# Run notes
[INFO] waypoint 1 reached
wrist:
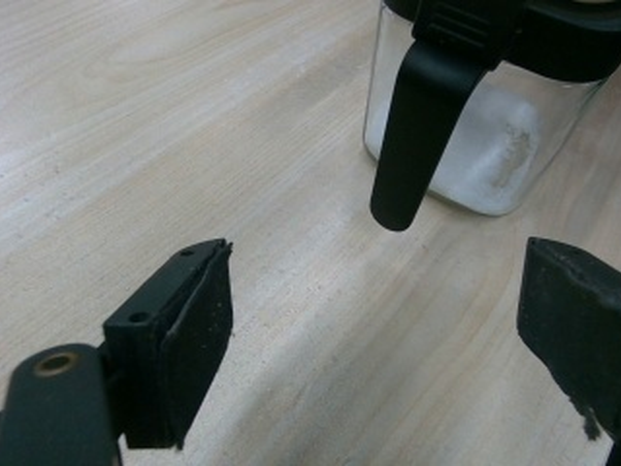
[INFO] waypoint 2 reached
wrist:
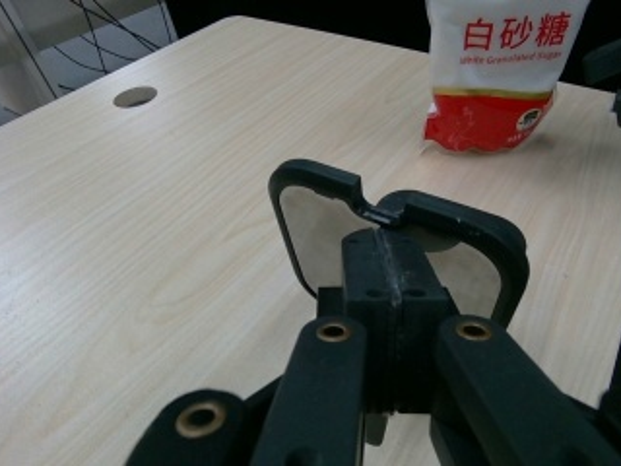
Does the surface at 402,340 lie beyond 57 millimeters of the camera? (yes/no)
Yes.
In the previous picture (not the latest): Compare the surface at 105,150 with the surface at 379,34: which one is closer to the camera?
The surface at 379,34.
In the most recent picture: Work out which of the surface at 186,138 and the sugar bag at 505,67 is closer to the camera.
The sugar bag at 505,67.
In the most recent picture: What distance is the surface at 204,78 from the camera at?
510 millimeters.
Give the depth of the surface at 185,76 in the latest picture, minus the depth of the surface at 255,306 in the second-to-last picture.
373 millimeters.
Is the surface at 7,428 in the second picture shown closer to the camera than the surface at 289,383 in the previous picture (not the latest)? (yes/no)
No.
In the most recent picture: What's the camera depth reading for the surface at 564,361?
226 millimeters.
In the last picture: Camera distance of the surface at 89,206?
364 millimeters.
